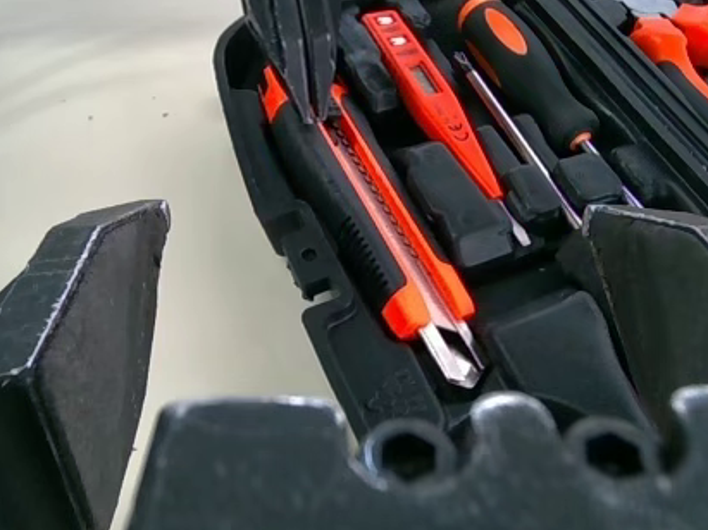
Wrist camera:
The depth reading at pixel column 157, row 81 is 29.1 cm.
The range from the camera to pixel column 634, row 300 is 9.2 cm.
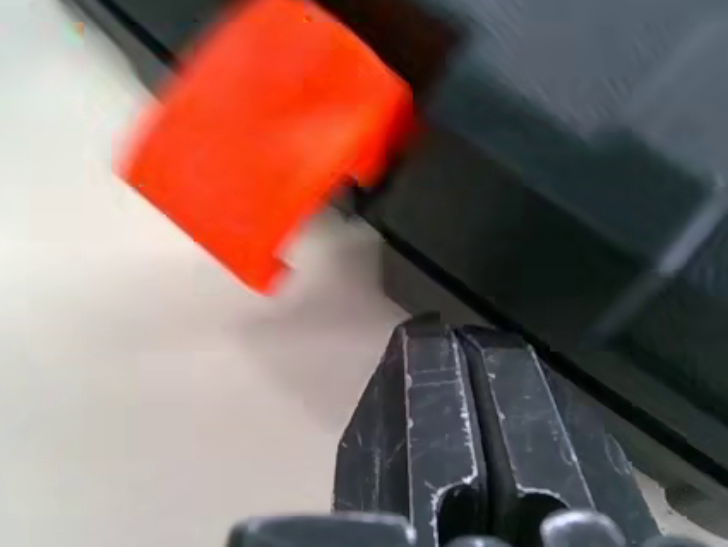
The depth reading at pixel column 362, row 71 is 8.9 cm.
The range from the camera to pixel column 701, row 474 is 9.1 cm.
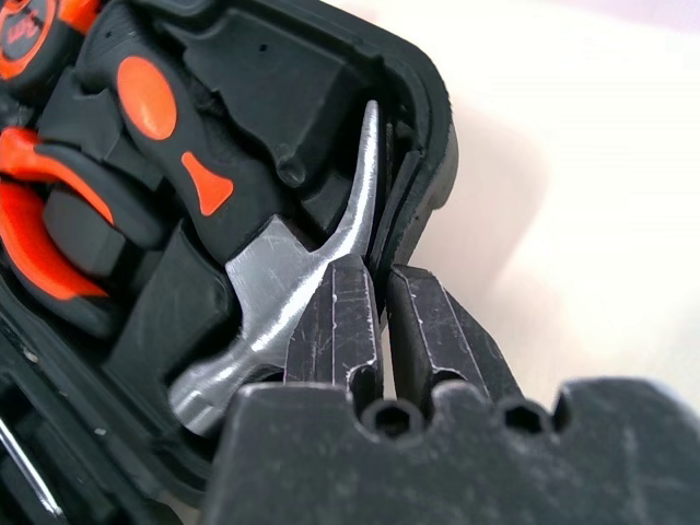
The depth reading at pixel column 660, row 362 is 12.7 cm.
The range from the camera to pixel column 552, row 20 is 17.6 cm.
